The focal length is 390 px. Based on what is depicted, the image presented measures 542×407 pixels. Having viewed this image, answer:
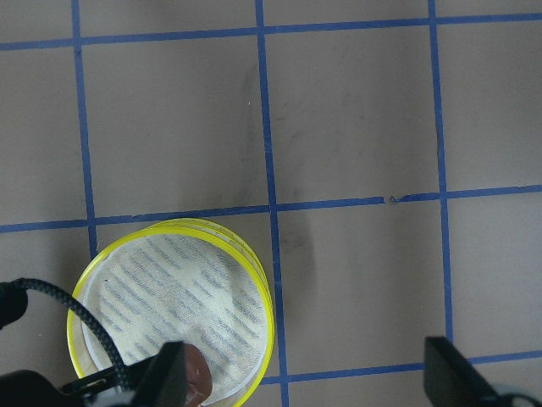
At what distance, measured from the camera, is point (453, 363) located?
0.124 metres

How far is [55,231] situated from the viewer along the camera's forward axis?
522 millimetres

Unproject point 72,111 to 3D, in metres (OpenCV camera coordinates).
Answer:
(-0.270, -0.118, 0.517)

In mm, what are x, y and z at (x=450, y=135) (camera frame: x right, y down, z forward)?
(242, -91, 543)

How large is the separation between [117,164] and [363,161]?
1.093 ft

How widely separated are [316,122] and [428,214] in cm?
20.2

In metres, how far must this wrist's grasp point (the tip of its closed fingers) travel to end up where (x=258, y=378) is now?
0.291

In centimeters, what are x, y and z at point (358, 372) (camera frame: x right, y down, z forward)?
(11.6, 24.1, 55.0)

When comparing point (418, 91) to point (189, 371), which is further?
point (418, 91)

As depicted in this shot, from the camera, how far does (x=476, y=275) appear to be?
1.811 feet

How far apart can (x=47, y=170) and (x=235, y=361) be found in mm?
349

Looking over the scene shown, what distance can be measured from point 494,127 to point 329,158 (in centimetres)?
23.7

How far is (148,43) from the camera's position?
0.519 meters

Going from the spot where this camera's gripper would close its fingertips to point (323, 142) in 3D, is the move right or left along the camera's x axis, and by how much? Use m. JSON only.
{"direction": "right", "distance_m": 0.055}

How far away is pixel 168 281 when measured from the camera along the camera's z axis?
447mm

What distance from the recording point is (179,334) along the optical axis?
449mm

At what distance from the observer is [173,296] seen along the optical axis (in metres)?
0.448

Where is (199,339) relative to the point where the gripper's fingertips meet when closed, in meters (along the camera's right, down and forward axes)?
(-0.099, 0.099, 0.290)

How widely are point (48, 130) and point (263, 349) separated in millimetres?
396

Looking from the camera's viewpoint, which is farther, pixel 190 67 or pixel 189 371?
pixel 190 67

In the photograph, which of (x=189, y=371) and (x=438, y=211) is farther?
(x=438, y=211)

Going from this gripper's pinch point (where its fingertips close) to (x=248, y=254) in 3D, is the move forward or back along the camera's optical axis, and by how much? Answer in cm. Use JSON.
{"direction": "forward", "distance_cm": 29.8}

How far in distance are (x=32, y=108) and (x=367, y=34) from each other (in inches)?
18.06

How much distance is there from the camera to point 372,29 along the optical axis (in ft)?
1.746

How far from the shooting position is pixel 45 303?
0.525 meters
